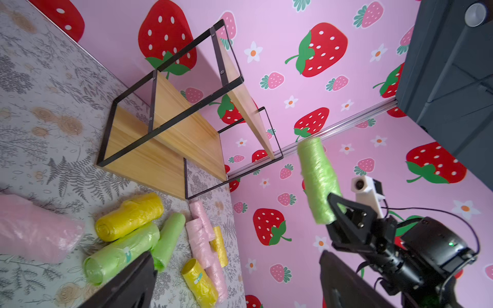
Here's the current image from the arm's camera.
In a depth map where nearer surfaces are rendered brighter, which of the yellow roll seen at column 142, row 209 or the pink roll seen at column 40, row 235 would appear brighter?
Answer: the pink roll
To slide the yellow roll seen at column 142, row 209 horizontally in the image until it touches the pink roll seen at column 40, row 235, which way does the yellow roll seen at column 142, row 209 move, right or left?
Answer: left
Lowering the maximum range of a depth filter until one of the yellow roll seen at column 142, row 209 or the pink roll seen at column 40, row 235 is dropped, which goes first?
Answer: the yellow roll
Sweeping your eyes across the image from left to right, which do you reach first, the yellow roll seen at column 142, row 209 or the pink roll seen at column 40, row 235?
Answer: the pink roll
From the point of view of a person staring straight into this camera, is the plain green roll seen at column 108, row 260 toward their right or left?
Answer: right
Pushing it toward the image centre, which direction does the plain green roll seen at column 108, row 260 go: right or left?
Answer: right
